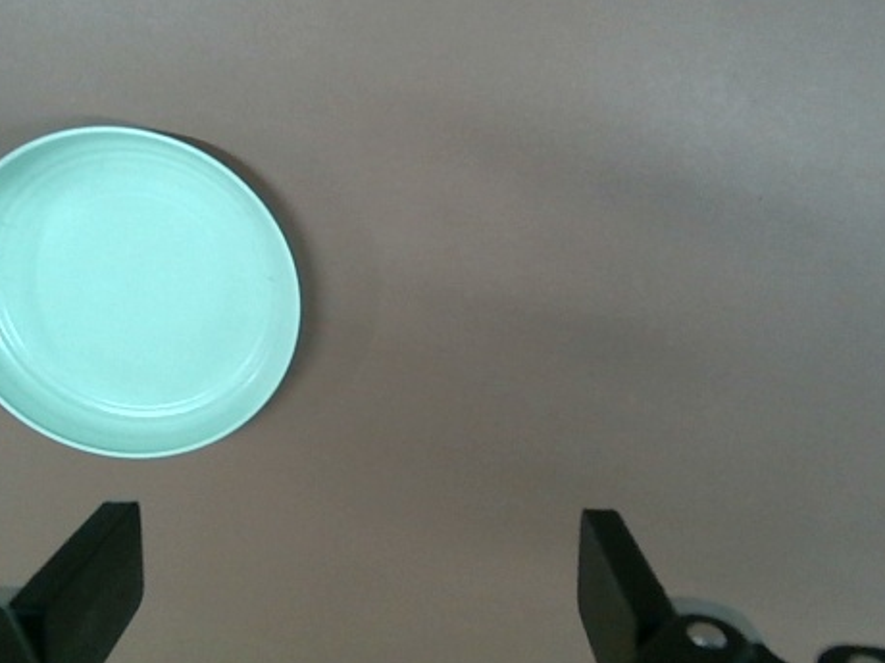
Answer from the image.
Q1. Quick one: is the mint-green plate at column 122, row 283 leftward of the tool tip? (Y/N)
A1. Y

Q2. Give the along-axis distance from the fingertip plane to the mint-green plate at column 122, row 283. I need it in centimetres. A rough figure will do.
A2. 28 centimeters

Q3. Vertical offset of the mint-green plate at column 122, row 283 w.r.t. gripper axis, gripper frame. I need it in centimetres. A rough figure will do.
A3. up: 3 centimeters

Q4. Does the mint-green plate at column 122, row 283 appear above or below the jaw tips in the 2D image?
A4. above

